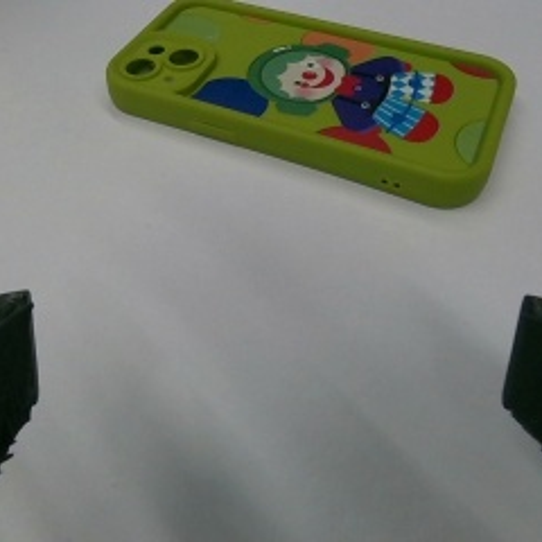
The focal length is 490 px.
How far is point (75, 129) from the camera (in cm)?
19.9
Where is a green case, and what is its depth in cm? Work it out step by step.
Position in the image: (371, 107)
Endpoints: (135, 37), (498, 142)
Size in pixels = √((498 - 135)² + (142 - 37)²) = 378 px
True size ≈ 14.9 cm
Distance = focal length · true size / size in pixels = 490 · 14.9 / 378 = 19.3 cm
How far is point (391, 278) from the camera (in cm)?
15.0
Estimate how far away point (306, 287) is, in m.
0.150
